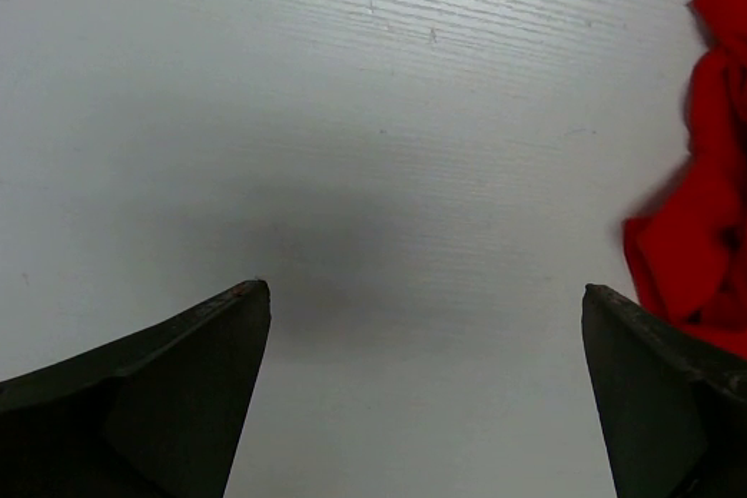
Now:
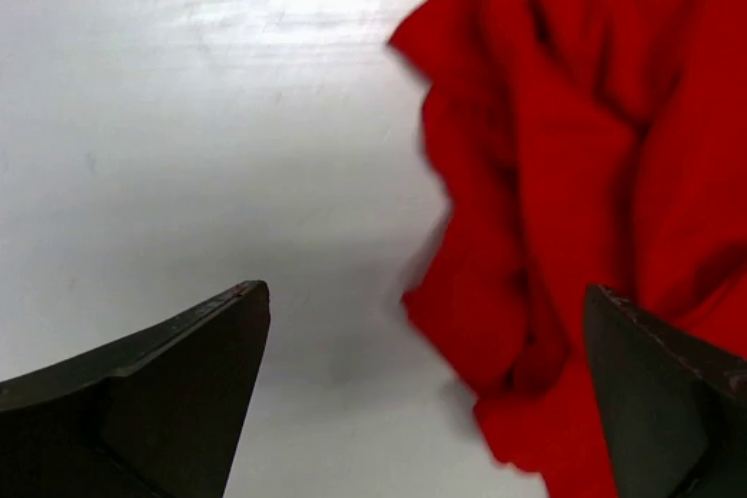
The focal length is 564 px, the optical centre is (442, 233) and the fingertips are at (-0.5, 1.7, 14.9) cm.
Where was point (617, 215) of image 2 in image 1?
out of view
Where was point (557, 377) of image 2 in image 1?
out of view
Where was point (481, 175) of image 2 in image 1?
[727, 137]
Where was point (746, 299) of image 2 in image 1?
out of view
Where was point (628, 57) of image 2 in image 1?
out of view
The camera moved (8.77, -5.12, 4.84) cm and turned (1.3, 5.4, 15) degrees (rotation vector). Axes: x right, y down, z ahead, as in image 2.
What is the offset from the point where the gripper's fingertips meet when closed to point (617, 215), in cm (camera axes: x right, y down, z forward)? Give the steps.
Match in image 1: out of view, so can't triangulate
Depth by eye ≈ 24.0 cm
Right of the camera = (x - centre x) * depth / focal length = (617 - 442) * 24.0 / 564 = 7.4 cm
Down from the camera = (y - centre y) * depth / focal length = (215 - 233) * 24.0 / 564 = -0.8 cm
Offset = (right, down, depth) - fingertips = (7.4, -0.8, 24.0) - (-0.5, 1.7, 14.9) = (7.9, -2.5, 9.1) cm
Is that point where the fingertips would close? no
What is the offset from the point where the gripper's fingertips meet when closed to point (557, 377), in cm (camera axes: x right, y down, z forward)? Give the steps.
Match in image 1: out of view, so can't triangulate
Depth by eye ≈ 24.5 cm
Right of the camera = (x - centre x) * depth / focal length = (557 - 442) * 24.5 / 564 = 5.0 cm
Down from the camera = (y - centre y) * depth / focal length = (377 - 233) * 24.5 / 564 = 6.3 cm
Offset = (right, down, depth) - fingertips = (5.0, 6.3, 24.5) - (-0.5, 1.7, 14.9) = (5.5, 4.6, 9.6) cm
Is that point where the fingertips would close? no
